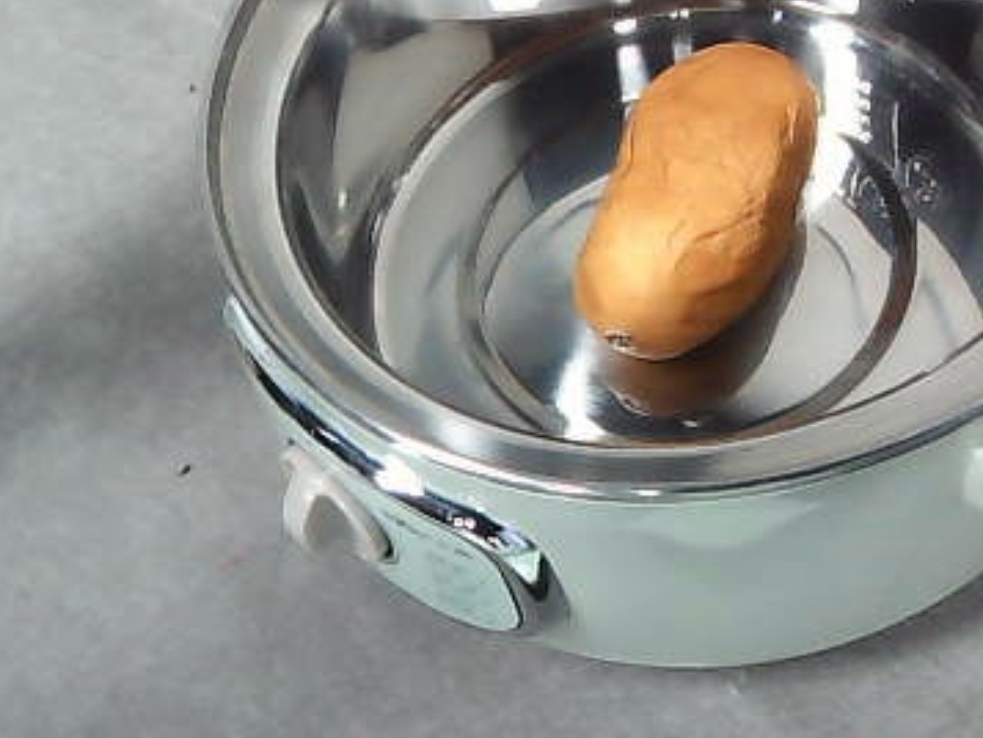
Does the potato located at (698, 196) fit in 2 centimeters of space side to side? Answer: No.
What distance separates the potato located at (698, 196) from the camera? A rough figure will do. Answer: It's roughly 32 centimeters from the lens.
